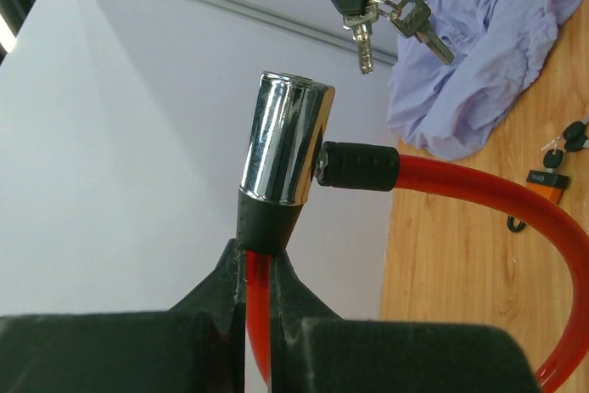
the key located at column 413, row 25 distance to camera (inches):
7.0
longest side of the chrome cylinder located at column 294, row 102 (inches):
1.5
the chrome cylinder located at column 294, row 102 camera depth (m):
0.109
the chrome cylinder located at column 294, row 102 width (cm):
2.2
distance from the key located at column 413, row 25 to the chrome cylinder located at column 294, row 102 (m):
0.111
